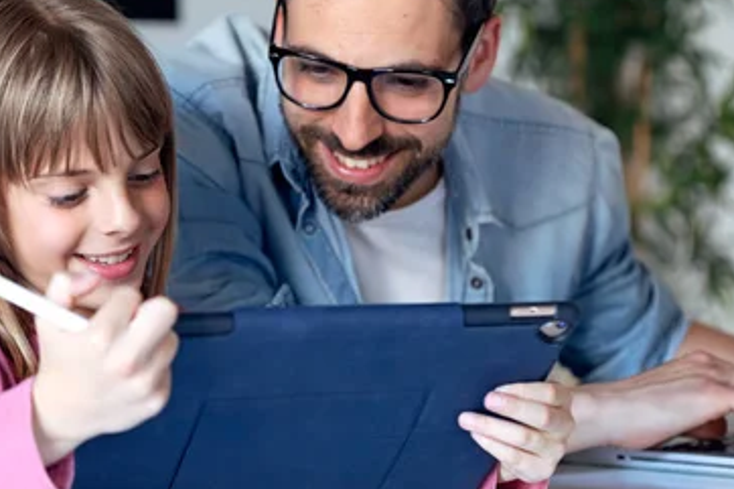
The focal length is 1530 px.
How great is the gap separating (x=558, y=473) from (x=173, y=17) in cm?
178

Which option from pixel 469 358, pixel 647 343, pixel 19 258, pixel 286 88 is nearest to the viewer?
pixel 469 358

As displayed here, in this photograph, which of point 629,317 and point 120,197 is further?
point 629,317

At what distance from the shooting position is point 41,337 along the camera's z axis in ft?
2.89

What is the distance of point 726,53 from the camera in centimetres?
350

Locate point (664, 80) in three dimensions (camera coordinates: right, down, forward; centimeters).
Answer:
(65, -36, 338)

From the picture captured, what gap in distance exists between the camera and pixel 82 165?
1.18m

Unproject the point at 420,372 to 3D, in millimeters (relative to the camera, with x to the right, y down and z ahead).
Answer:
(35, 84, 1013)

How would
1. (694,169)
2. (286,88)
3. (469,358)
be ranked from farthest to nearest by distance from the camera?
(694,169)
(286,88)
(469,358)

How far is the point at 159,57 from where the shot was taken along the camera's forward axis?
1.62m

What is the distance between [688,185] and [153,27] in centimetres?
117

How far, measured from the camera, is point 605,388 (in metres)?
1.33

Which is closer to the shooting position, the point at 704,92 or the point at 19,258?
the point at 19,258

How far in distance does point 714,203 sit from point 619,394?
2.13m

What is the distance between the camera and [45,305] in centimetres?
86

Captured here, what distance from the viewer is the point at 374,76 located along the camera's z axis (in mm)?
1475

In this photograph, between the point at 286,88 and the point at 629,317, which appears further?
the point at 629,317

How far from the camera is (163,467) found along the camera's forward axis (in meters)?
0.99

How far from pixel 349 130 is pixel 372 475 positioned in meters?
0.50

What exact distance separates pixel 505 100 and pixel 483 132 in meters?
0.07

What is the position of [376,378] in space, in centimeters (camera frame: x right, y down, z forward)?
(1, 9, 100)

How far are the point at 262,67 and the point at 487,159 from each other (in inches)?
11.0

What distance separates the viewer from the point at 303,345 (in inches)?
37.7
